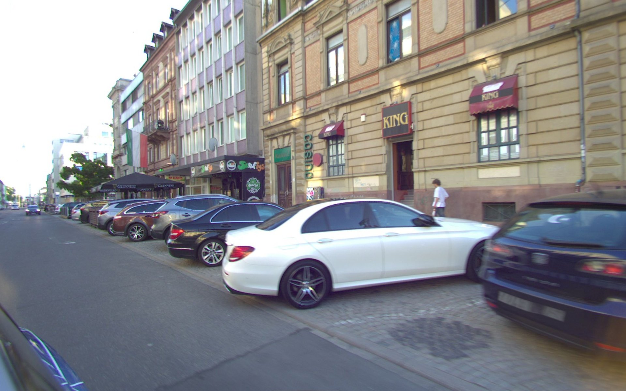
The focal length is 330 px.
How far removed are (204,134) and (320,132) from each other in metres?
13.0

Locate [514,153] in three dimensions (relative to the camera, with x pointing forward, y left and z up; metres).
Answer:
(9.27, -5.87, 1.12)

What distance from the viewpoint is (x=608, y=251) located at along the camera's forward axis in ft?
7.82

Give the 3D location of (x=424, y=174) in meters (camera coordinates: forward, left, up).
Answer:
(11.23, -4.04, 0.66)

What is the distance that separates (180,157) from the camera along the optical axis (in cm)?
2740

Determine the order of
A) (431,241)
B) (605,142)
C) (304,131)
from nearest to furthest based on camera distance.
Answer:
(431,241) < (605,142) < (304,131)

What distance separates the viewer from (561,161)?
8.38m

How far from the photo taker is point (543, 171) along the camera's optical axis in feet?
28.5

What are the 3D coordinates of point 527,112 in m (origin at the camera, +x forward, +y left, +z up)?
(8.90, -6.00, 2.17)

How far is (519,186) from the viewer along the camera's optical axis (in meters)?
9.04

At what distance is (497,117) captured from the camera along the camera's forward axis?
9528 millimetres

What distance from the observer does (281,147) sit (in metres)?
17.2

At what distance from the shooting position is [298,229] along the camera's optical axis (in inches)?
177

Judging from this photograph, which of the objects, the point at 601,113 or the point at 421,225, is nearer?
the point at 421,225

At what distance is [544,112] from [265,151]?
1303cm

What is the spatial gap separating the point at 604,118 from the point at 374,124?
6.82 metres

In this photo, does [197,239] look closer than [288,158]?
Yes

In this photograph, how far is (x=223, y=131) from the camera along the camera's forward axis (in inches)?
879

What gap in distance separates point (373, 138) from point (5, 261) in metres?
12.2

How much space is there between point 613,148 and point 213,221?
9.33 m

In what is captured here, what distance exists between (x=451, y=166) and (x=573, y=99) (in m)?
3.42

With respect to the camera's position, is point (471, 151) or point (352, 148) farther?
point (352, 148)

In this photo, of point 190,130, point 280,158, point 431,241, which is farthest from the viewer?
point 190,130
